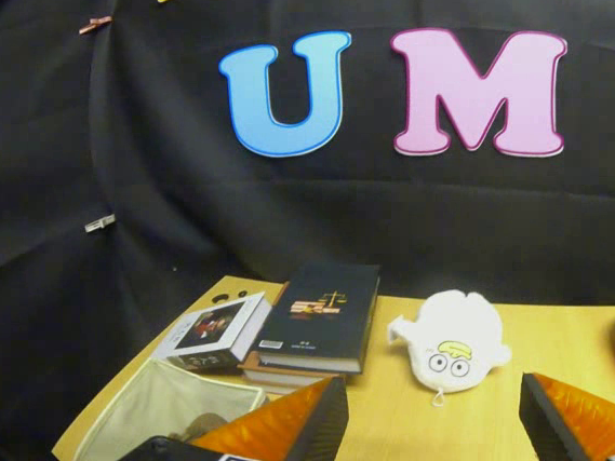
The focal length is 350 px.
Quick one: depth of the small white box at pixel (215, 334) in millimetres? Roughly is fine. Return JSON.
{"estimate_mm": 594}
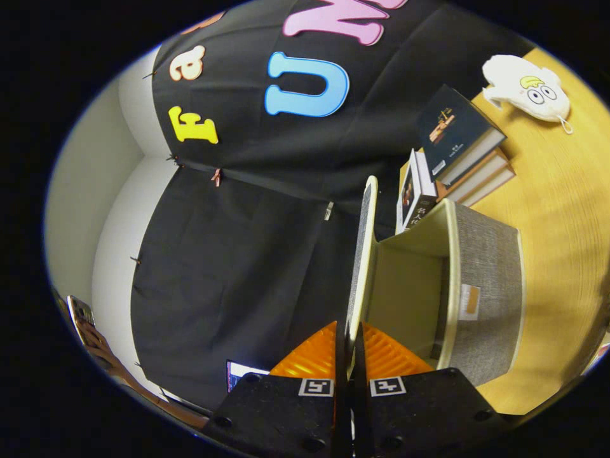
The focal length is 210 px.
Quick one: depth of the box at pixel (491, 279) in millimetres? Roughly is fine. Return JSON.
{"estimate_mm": 145}
